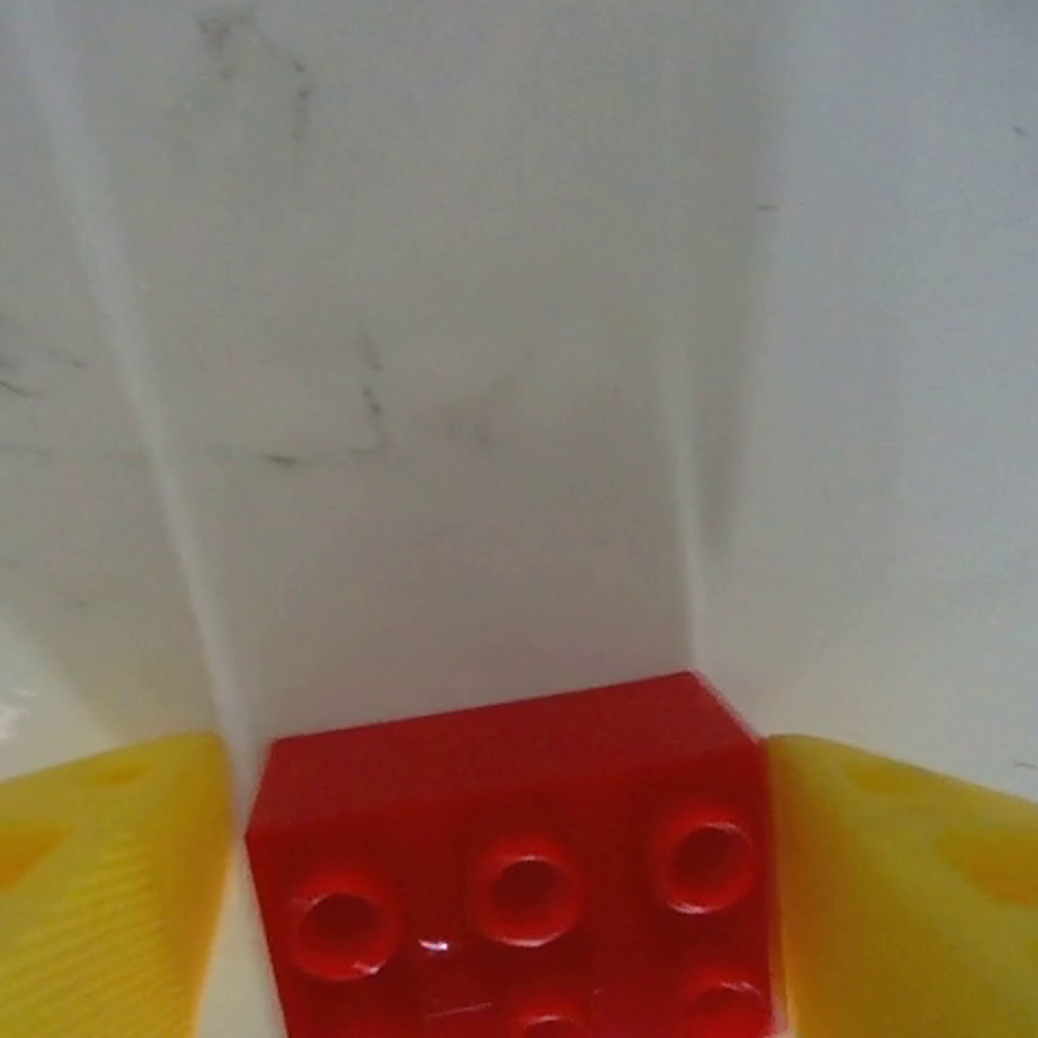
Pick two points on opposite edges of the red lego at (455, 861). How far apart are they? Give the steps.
True span ≈ 4.6 cm
Opposite edges: (253, 865), (768, 855)
Apparent span = √((768 - 253)² + (865 - 855)²) = 515 px
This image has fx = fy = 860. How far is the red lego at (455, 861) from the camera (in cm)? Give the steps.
Depth = focal length · true span / apparent span = 860 · 4.6 / 515 = 7.7 cm
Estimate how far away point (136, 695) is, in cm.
9.0
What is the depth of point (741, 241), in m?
0.09
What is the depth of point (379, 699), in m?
0.09
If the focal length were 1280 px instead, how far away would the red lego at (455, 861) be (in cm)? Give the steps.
Depth = focal length · true span / apparent span = 1280 · 4.6 / 515 = 11.4 cm
